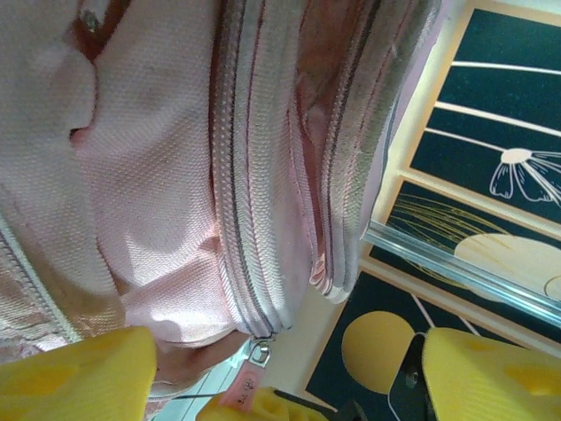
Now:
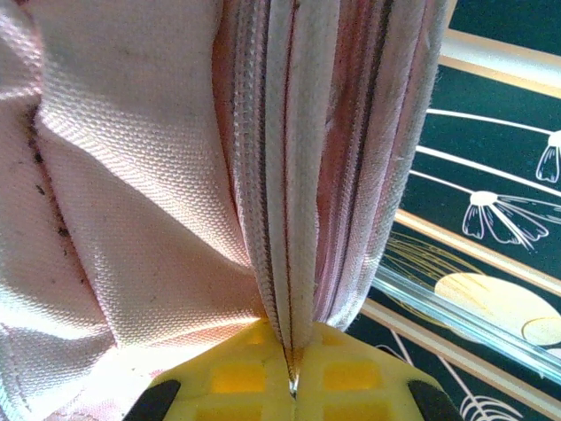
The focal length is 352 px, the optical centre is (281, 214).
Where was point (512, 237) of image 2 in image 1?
[544, 195]
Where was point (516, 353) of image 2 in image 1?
[536, 309]
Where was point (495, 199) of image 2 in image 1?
[529, 156]
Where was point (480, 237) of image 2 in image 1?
[509, 196]
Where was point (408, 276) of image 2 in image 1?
[426, 239]
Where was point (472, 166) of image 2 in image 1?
[506, 122]
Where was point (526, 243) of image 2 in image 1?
[559, 200]
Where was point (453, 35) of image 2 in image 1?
out of view
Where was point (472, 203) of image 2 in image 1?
[503, 161]
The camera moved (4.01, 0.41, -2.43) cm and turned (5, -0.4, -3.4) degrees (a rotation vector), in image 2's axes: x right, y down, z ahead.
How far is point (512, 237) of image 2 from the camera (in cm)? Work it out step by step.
Same point in image 1: (544, 195)
Lens distortion: small
Corrected for the turn = (544, 195) rotated by (-5, 0.4, 3.4) degrees = (548, 242)
Disparity in x = 548 - 512 = 36 px
Pixels from centre = 548 - 281 = 267 px
Depth = (focal length * move right - pixels from centre * move ahead) / disparity = (352 * 4.01 - 267 * (-2.43)) / 36 = (1411.52 - (-648.81)) / 36 = 2060.33 / 36 = 57.2 cm
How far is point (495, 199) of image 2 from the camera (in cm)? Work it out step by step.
Same point in image 1: (529, 156)
Lens distortion: small
Corrected for the turn = (529, 156) rotated by (-5, 0.4, 3.4) degrees = (533, 202)
Disparity in x = 533 - 495 = 38 px
Pixels from centre = 533 - 281 = 252 px
Depth = (focal length * move right - pixels from centre * move ahead) / disparity = (352 * 4.01 - 252 * (-2.43)) / 38 = (1411.52 - (-612.36)) / 38 = 2023.88 / 38 = 53.3 cm
